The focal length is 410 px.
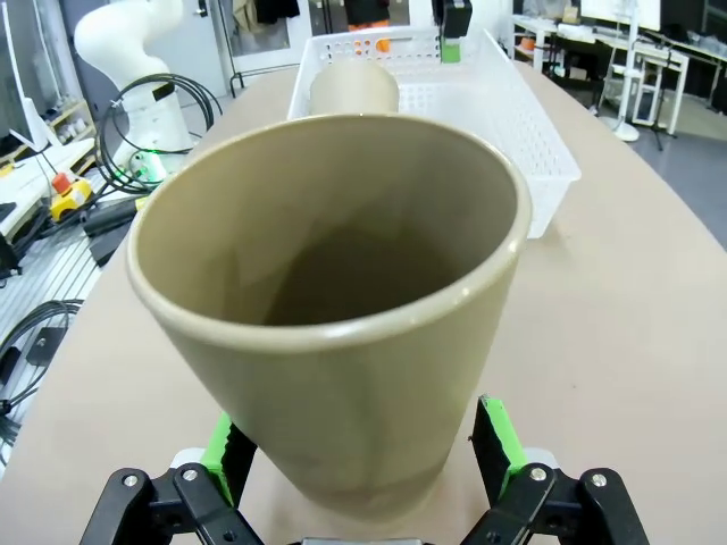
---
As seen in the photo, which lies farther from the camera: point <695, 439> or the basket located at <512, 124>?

The basket located at <512, 124>

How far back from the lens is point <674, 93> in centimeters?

262.7 cm

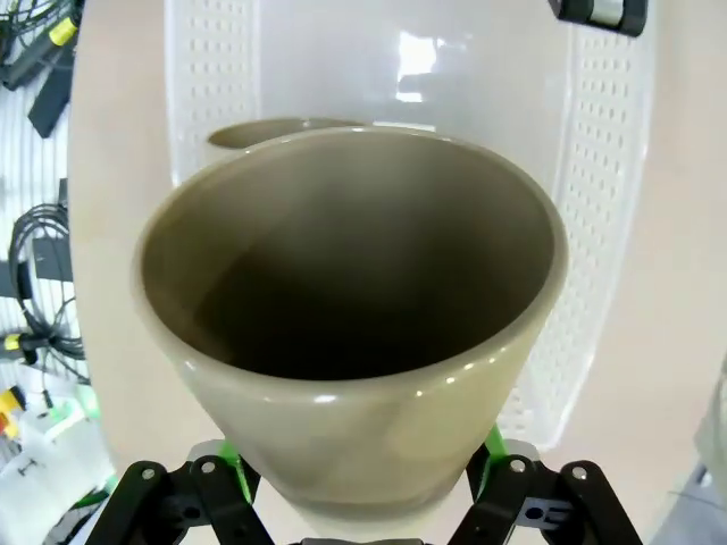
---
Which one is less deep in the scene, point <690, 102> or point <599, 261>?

Point <599, 261>

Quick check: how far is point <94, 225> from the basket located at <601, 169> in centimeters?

36.9 cm

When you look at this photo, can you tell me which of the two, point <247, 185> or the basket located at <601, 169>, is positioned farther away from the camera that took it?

The basket located at <601, 169>

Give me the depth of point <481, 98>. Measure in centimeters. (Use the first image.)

43.1 cm

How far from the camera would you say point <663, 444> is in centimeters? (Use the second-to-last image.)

17.8 cm

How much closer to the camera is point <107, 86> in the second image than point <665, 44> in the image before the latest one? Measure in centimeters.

248.4 cm

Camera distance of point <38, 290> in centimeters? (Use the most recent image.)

50.1 cm

